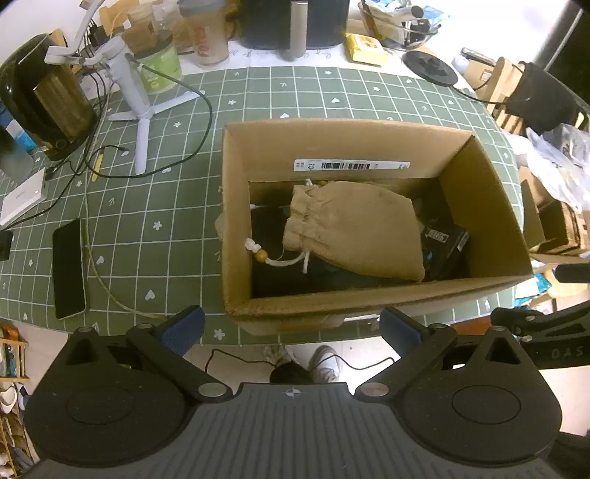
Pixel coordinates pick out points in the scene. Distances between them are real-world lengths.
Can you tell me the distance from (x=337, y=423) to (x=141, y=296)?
0.35 m

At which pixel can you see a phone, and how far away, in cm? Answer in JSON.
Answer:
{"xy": [68, 269], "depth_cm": 32.0}

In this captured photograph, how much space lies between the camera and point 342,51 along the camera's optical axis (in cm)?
53.1

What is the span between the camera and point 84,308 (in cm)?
30.4

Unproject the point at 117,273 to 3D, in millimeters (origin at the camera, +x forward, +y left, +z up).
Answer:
(333, 250, -40)

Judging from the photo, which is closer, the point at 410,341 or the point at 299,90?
the point at 410,341

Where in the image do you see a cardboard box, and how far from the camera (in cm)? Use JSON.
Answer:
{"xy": [331, 140], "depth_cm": 23.9}

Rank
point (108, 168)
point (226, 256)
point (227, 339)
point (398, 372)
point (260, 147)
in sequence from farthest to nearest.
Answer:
point (108, 168)
point (227, 339)
point (260, 147)
point (226, 256)
point (398, 372)

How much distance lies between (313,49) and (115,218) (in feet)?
1.83

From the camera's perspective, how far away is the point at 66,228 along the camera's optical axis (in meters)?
0.34

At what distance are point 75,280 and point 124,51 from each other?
35.1 centimetres

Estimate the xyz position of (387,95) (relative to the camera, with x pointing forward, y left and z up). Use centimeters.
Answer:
(47.5, -19.3, 30.6)

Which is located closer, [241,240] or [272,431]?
[272,431]

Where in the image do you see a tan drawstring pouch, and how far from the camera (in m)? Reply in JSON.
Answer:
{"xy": [353, 228], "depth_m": 0.237}

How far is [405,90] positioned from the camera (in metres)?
0.49

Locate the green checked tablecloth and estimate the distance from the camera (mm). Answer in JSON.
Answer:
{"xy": [165, 207], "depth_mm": 370}

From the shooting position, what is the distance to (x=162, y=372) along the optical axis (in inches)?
2.62

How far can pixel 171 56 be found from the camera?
40.5 centimetres

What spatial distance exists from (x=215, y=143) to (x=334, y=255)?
299 millimetres

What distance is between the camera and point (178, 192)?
37.8cm

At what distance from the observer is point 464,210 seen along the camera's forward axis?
26.8 cm
